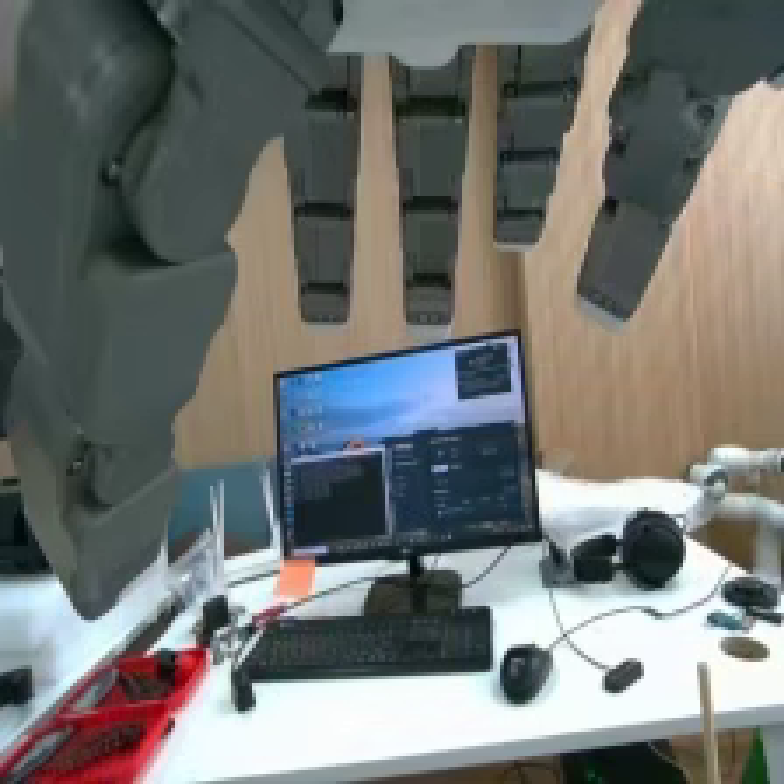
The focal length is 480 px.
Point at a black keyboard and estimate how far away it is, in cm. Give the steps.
Location: (288, 649)
Endpoints: (249, 653), (490, 638)
Size in the image = √((490 − 249)² + (653 − 638)²) = 241 px
Real size ≈ 43.3 cm
Depth = focal length × real size / size in the image = 480 × 43.3 / 241 = 86.2 cm
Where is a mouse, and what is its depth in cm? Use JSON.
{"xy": [526, 666], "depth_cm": 68.2}
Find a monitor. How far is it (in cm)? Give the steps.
Location: (418, 453)
Endpoints: (283, 476), (530, 448)
Size in the image = √((530 − 283)² + (476 − 448)²) = 249 px
Real size ≈ 52.3 cm
Depth = focal length × real size / size in the image = 480 × 52.3 / 249 = 100.8 cm
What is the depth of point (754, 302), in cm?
241.5
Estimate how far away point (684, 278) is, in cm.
242.4
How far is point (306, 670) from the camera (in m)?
0.803
